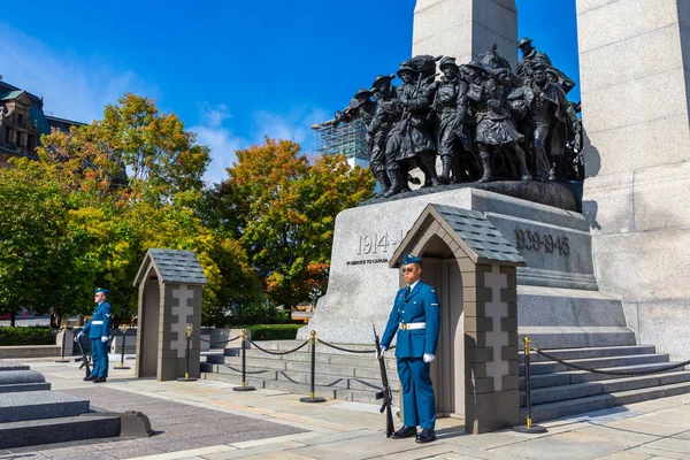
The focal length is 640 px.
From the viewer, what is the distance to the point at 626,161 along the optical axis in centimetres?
1499

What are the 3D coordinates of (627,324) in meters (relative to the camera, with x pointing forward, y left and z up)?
(13.86, -6.13, -2.06)

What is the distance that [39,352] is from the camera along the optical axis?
70.1 feet

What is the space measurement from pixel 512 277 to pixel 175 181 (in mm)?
29844

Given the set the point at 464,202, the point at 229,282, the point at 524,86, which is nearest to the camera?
the point at 464,202

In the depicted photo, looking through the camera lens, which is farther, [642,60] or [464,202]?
[642,60]

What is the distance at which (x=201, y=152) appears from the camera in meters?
35.9

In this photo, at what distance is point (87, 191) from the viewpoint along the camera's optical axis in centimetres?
3375

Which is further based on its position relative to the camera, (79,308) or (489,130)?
(79,308)

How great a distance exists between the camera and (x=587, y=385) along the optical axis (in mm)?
9625

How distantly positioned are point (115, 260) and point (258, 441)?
70.0 feet

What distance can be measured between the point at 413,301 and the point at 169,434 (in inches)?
123

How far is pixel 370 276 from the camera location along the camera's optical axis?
13.4m

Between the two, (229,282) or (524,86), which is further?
(229,282)

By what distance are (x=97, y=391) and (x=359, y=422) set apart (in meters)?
5.63

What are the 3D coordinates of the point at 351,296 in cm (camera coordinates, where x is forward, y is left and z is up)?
(1363, -14, -141)

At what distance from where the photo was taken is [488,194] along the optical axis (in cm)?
1259

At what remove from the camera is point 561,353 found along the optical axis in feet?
35.2

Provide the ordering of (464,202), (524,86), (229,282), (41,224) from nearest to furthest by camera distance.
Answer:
(464,202), (524,86), (41,224), (229,282)

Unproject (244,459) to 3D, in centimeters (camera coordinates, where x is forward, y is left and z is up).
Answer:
(595, 94, -214)

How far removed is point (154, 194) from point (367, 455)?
29.1 metres

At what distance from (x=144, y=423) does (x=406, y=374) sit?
9.68 ft

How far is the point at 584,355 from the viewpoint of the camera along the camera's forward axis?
36.5 feet
